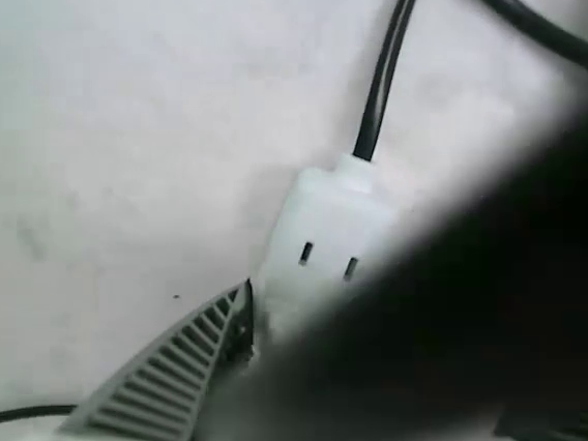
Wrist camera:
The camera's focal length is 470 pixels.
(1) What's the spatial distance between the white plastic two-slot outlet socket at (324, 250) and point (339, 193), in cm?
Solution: 1.7 centimetres
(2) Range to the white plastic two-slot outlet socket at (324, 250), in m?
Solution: 0.131 metres
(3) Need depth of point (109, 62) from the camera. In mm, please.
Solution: 137 millimetres
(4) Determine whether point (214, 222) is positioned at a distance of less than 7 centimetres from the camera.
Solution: no
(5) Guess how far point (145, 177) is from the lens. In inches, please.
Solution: 5.8 inches
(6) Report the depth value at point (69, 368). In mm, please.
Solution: 174 millimetres
